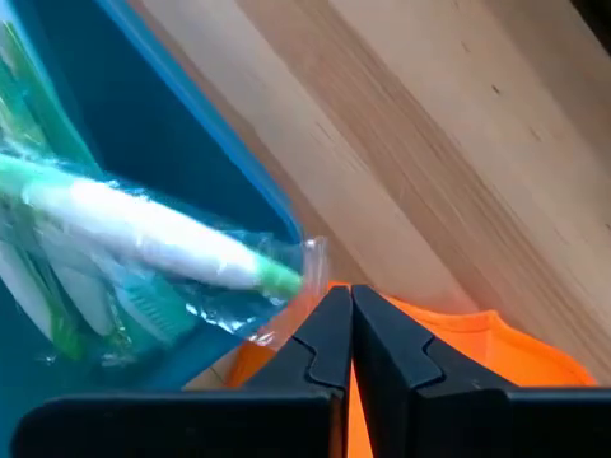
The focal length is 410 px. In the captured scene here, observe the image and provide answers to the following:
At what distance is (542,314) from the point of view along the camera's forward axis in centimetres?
16.7

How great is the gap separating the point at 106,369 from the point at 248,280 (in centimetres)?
9.4

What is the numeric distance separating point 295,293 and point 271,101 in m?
0.093

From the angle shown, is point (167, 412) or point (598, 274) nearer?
point (167, 412)

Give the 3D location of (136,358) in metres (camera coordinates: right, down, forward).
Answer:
(-0.063, 0.048, 0.155)

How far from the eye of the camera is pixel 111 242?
0.099 m

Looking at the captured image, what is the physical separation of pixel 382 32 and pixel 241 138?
0.225ft

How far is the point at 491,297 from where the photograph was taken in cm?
16.7

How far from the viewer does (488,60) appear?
0.155 meters

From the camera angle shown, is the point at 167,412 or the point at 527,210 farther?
the point at 527,210

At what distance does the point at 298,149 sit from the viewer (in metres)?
0.166

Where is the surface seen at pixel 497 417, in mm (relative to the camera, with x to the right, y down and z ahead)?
(18, 17, 37)

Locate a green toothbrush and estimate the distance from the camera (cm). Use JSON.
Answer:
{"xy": [143, 235], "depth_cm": 9.8}

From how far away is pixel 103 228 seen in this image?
0.099 meters

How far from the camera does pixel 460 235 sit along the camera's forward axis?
0.165m

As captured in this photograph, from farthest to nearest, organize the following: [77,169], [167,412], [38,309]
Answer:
[38,309] > [77,169] > [167,412]

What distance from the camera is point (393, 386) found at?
0.066 meters

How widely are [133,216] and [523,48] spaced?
0.151m
